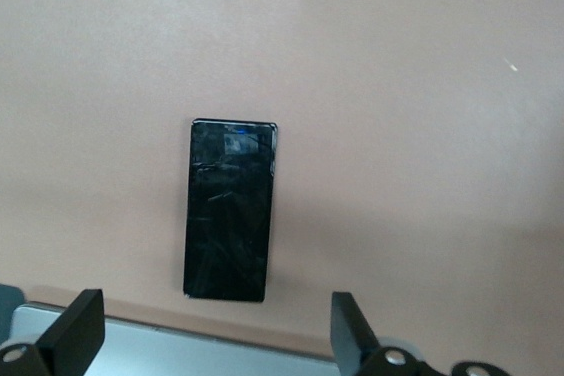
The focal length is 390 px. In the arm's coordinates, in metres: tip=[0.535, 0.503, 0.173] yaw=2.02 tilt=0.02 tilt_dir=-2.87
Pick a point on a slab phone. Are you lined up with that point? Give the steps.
Slab phone: at (230, 209)
Spot straight below the gripper: (231, 212)
Gap right in the image ≈ -0.001 m
Gap up in the image ≈ 0.003 m
Image right, in the arm's axes = (cos(yaw), sin(yaw)) = (cos(2.02), sin(2.02)) = (-0.434, 0.901)
Image up, in the arm's axes = (-sin(yaw), cos(yaw)) = (-0.901, -0.434)
Move = gap right × image right + gap up × image up = -0.001 × (-0.434, 0.901) + 0.003 × (-0.901, -0.434) = (-0.002, -0.002) m
New position = tip + move = (0.535, 0.503) + (-0.002, -0.002) = (0.533, 0.501) m
Length of the move = √((-0.002)² + (-0.002)²) = 0.003 m
Lined up (within 0.02 m)? 0.003 < 0.02, so yes
